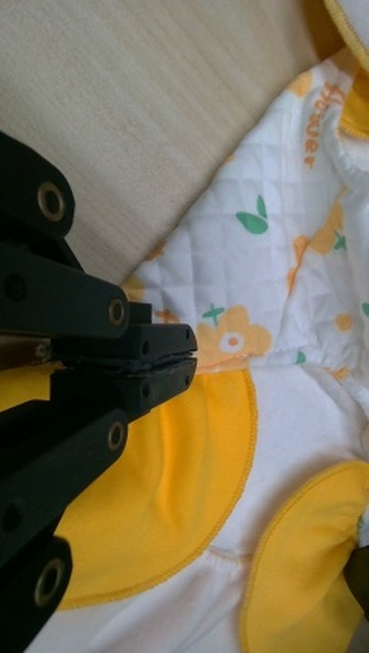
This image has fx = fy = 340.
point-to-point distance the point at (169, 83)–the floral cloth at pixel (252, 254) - 6.2cm
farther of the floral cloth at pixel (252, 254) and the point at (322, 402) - The point at (322, 402)
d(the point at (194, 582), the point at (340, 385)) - 10.0cm
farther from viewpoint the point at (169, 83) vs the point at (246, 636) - The point at (246, 636)
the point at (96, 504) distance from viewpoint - 8.9cm
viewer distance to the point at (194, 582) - 13.2cm
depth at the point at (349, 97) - 12.0cm
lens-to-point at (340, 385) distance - 14.4cm
